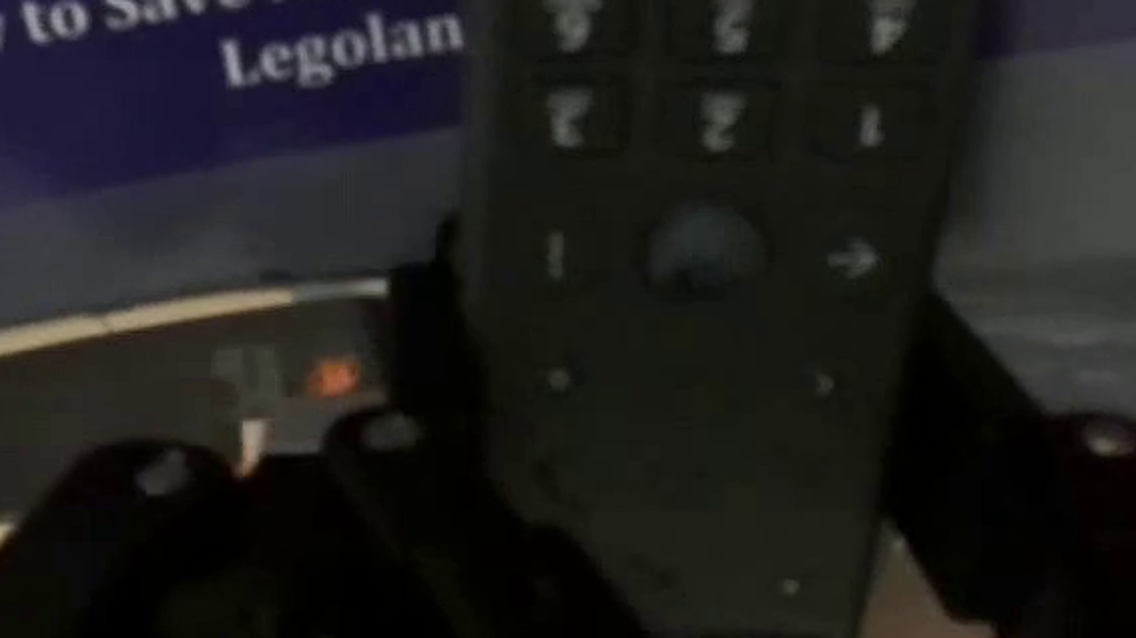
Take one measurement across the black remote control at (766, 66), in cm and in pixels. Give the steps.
Real size: about 4.6 cm
Edge pixels: (469, 16), (976, 102)
Size in pixels = sqrt((976 - 469)^2 + (102 - 16)^2) = 514 px
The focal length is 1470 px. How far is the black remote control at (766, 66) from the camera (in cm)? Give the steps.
Distance from the camera = focal length * real size / size in pixels = 1470 * 4.6 / 514 = 13.2 cm
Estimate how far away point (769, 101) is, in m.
0.132
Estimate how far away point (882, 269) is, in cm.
14.0
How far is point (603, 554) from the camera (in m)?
0.156
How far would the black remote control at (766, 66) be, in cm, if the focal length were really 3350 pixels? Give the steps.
Distance from the camera = focal length * real size / size in pixels = 3350 * 4.6 / 514 = 30.0 cm
